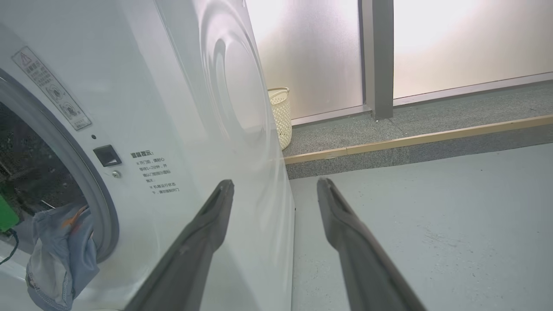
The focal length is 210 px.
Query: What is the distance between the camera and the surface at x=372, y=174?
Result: 86.5 centimetres
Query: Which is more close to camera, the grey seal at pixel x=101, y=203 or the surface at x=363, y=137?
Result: the grey seal at pixel x=101, y=203
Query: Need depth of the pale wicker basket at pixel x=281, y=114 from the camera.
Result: 86.9 centimetres
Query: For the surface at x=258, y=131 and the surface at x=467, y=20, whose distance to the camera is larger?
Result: the surface at x=467, y=20
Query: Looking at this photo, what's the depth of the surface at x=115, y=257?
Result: 31.1 centimetres
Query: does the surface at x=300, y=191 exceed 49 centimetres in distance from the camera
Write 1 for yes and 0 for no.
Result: 1
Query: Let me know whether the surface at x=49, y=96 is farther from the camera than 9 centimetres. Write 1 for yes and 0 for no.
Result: 1
